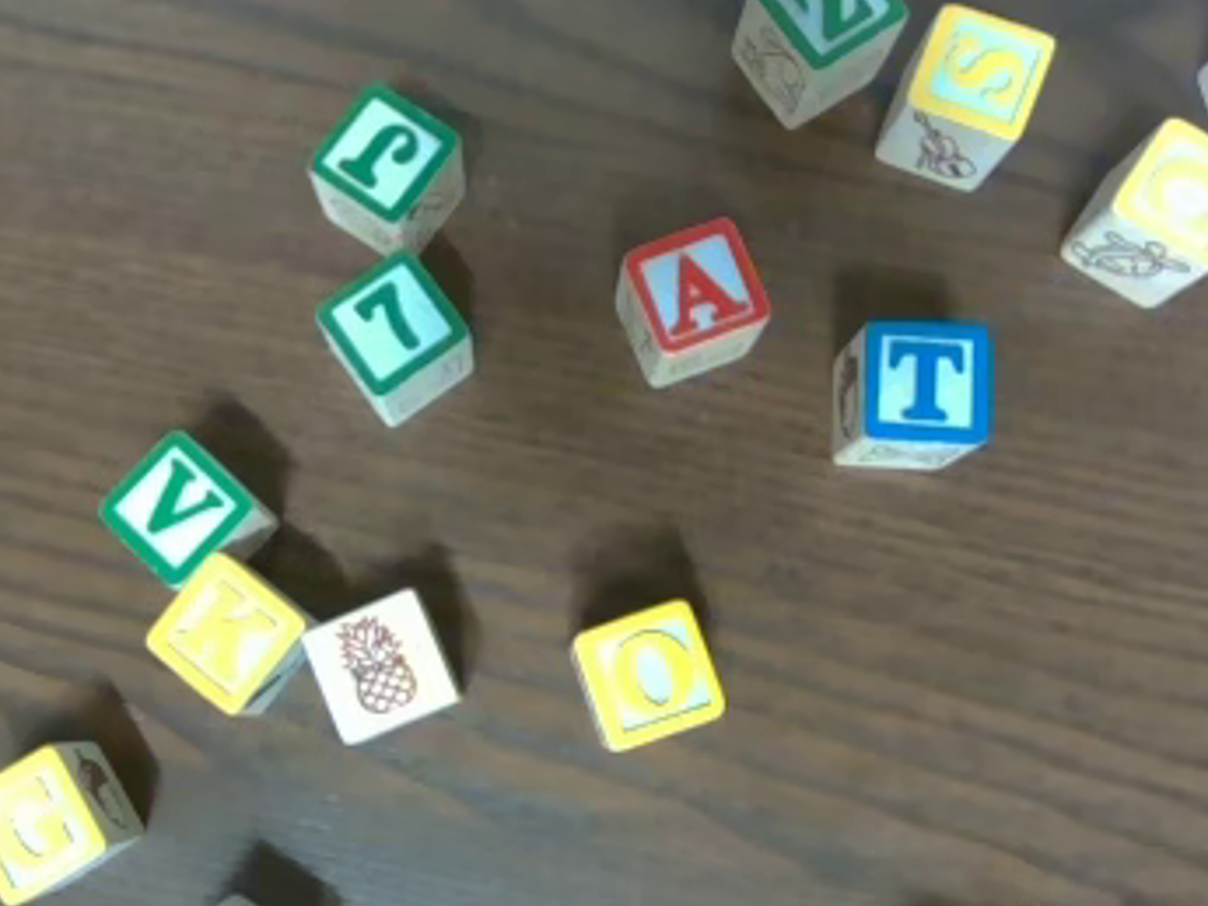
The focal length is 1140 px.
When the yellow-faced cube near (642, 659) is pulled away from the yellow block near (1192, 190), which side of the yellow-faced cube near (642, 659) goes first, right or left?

left

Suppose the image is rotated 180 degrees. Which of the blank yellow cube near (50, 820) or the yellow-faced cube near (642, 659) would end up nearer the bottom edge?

the yellow-faced cube

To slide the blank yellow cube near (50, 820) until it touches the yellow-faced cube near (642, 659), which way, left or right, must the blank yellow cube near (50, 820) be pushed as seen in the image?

right

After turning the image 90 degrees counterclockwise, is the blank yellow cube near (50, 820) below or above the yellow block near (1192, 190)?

below

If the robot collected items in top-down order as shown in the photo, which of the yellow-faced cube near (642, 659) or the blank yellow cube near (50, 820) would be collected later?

the blank yellow cube

